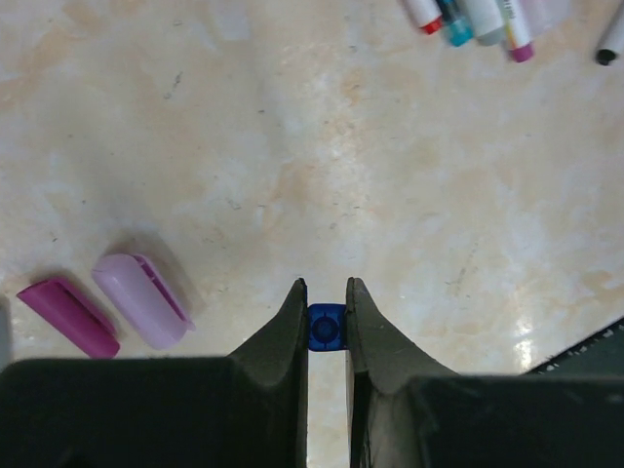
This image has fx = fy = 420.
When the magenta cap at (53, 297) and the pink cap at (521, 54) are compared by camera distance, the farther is the pink cap.
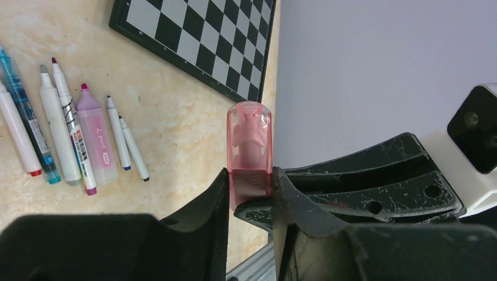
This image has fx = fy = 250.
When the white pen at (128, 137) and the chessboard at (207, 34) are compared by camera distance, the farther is the chessboard.
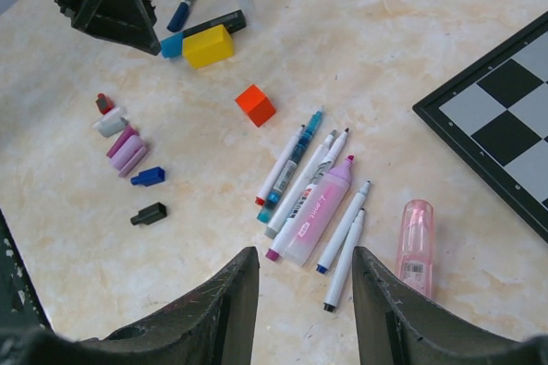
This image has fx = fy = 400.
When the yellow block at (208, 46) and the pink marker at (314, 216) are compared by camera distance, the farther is the yellow block.
